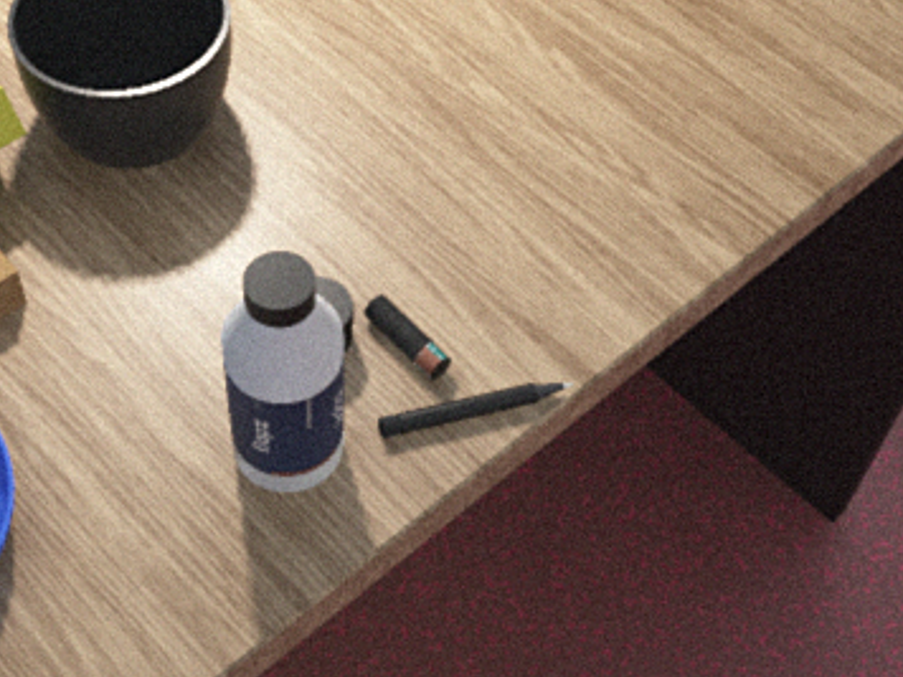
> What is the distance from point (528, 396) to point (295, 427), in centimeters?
about 13 cm
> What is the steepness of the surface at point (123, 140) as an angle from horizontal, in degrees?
about 80 degrees
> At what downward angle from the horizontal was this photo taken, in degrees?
about 55 degrees
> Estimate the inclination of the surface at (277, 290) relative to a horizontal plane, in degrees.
about 0 degrees
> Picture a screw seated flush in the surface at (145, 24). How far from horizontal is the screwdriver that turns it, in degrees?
about 18 degrees
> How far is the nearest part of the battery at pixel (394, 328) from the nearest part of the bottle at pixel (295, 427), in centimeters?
about 5 cm
